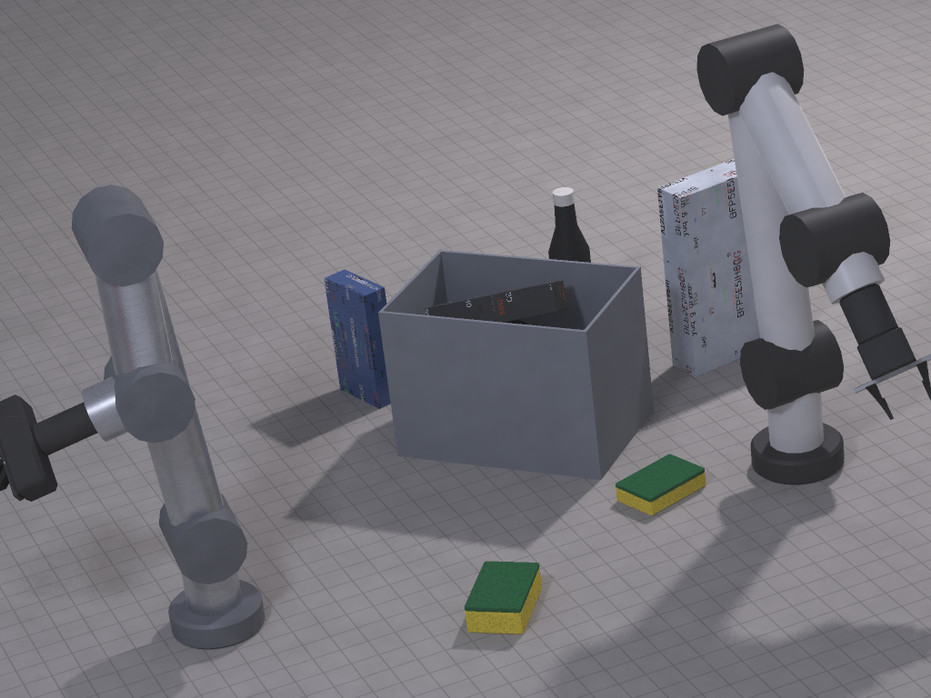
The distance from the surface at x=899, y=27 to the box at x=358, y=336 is 5 feet.
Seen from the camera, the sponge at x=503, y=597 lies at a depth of 11 feet.
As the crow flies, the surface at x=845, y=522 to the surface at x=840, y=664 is 1 foot.
